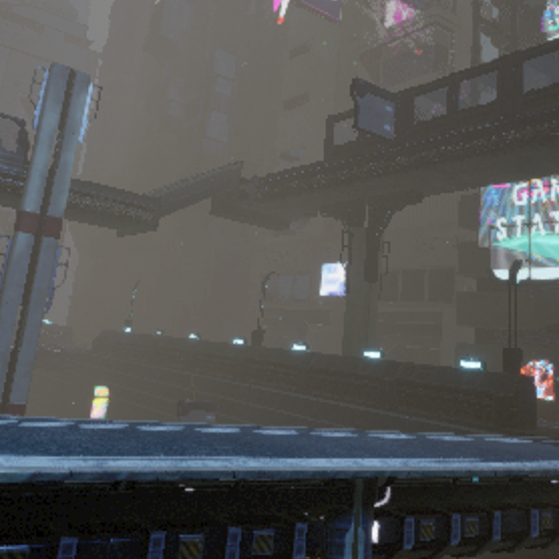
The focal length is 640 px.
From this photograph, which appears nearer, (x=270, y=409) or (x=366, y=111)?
(x=366, y=111)

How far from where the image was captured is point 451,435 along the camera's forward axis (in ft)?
66.7

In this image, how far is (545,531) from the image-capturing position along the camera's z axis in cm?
1636

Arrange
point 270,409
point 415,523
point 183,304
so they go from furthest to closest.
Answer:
1. point 183,304
2. point 270,409
3. point 415,523

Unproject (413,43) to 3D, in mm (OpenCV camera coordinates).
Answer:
(11489, -20525, 53045)

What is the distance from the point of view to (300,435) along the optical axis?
15.7 m

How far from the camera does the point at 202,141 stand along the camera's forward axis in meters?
72.9

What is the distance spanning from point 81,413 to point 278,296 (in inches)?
796

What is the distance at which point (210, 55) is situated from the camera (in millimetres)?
74838

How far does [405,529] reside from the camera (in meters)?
13.1

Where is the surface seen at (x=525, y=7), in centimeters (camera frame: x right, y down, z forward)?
(1532, -1708, 3820)

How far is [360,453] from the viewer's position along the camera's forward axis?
13.9 meters

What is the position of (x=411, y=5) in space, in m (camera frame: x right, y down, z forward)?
(11.62, -24.38, 53.82)

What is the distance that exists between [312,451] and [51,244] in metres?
22.9

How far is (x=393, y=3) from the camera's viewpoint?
55.7 meters

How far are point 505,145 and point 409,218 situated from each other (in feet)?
76.4

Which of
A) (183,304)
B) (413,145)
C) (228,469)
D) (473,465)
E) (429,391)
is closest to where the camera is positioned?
(228,469)

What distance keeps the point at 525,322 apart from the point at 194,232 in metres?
45.6

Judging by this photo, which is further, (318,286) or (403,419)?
(318,286)

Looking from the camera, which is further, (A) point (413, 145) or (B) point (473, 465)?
(A) point (413, 145)

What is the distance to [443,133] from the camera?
28.8 m

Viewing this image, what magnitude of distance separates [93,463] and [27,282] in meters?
24.1

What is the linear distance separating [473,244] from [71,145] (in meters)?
24.2
